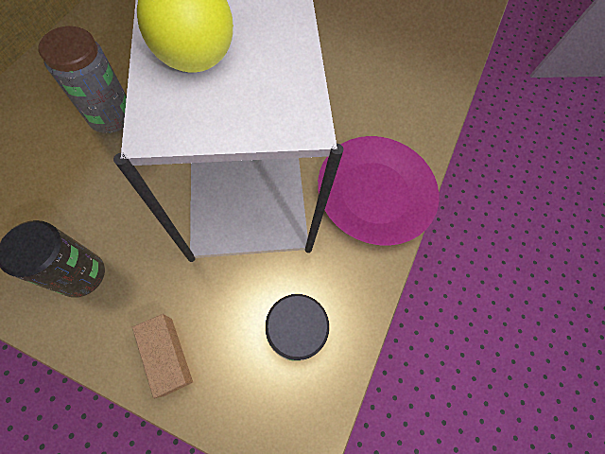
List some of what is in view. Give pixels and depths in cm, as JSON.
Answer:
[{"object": "plate", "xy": [381, 191], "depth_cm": 59.0}, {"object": "box", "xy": [162, 356], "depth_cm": 43.4}, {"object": "jar", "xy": [85, 77], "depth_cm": 48.7}, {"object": "can", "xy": [297, 327], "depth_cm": 46.9}]

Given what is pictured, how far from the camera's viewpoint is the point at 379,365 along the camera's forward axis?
1076 millimetres

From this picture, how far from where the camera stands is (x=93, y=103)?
52.8 centimetres

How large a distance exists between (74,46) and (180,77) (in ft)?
0.886

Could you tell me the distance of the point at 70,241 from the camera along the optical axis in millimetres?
428

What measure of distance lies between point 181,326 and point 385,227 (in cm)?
33.2

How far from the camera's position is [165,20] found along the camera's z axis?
0.259 metres

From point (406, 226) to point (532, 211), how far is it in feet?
3.342

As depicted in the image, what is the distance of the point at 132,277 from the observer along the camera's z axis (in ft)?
1.679

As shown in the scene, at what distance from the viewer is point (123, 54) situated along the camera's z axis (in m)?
0.662

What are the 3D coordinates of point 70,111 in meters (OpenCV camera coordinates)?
(-0.392, -0.195, 0.608)

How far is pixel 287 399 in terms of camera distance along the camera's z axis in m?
0.468

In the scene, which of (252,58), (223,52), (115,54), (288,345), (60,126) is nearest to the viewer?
(223,52)

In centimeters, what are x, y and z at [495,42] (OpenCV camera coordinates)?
(87.9, -84.1, 163.7)

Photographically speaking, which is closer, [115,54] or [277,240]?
[277,240]

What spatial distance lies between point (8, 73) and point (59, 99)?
10.9cm

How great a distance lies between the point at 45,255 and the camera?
0.393m

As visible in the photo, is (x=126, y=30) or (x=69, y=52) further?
(x=126, y=30)
